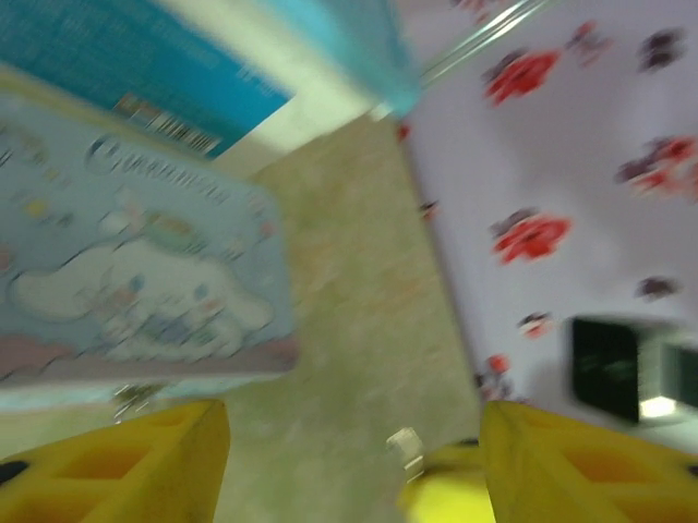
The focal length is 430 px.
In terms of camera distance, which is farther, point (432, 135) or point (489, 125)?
point (432, 135)

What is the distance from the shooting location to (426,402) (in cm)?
51.2

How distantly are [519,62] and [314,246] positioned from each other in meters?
0.531

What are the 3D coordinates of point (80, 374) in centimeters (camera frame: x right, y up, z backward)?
(-10.8, -4.5, -17.0)

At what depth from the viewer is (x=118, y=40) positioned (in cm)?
24.2

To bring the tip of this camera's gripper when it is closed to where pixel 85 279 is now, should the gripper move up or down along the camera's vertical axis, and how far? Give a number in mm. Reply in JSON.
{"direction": "up", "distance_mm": 22}

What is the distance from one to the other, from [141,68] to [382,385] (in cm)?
35.6

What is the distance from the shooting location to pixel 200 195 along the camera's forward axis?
0.832 feet

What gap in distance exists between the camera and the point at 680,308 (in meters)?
0.557

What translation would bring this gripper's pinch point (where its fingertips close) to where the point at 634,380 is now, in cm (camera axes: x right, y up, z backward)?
(11.2, -1.8, -7.3)

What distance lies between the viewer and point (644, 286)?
0.584 metres

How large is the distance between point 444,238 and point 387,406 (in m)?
0.397

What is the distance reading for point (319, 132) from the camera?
0.334 m

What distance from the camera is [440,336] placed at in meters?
0.606

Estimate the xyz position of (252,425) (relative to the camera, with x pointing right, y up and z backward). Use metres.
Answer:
(-0.070, -0.120, -0.311)

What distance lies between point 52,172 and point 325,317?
275 mm

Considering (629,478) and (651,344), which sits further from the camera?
(651,344)

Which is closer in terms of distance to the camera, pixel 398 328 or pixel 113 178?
pixel 113 178

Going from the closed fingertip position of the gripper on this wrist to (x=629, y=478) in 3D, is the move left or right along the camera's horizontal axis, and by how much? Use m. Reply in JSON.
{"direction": "right", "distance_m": 0.043}

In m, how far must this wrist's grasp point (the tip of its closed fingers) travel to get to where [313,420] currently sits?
0.286

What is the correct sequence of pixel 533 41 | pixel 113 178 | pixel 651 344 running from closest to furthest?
pixel 651 344
pixel 113 178
pixel 533 41

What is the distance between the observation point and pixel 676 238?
0.568 meters

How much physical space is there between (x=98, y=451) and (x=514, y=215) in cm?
71.1

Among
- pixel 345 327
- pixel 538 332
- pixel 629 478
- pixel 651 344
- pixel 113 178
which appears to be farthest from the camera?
pixel 538 332

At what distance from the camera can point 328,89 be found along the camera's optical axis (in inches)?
11.36

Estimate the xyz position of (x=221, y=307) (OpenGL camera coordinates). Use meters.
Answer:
(-0.070, -0.026, -0.236)

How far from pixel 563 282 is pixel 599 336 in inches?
19.94
